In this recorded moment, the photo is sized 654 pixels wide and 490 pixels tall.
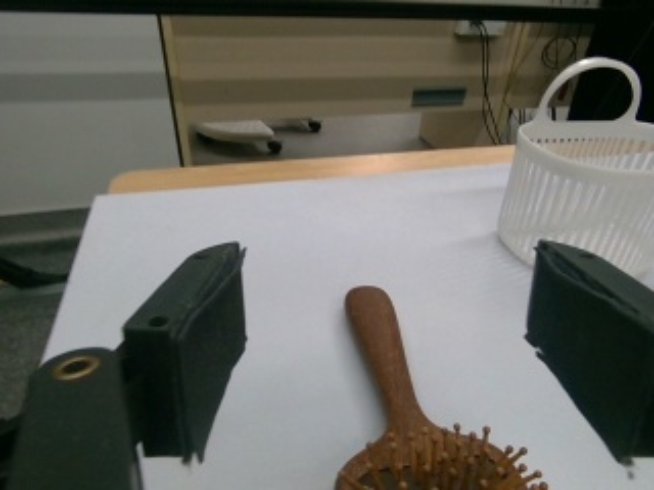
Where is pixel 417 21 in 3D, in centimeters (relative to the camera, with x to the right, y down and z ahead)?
(28.8, -70.7, 138.8)

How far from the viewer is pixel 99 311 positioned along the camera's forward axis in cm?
28.4

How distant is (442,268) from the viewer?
1.095ft

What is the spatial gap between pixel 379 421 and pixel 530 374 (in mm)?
96

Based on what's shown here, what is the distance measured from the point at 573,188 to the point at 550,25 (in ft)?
4.989

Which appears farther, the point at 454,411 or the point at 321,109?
the point at 321,109

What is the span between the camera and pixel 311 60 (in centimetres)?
138.2

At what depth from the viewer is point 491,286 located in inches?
12.55

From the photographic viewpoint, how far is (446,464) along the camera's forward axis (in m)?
0.178

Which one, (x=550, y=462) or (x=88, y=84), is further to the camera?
(x=88, y=84)

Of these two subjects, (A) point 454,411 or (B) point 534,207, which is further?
(B) point 534,207

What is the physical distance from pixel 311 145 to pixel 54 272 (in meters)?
1.179

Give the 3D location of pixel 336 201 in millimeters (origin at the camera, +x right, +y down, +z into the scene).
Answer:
(9, -41, 416)

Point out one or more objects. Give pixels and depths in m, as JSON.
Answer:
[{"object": "basket", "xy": [608, 188], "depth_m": 0.278}, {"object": "hairbrush", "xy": [397, 390], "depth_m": 0.222}]

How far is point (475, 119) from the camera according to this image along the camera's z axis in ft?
5.527

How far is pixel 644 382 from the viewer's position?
67mm

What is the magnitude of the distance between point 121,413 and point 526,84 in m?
1.827

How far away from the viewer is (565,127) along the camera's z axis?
34.6cm
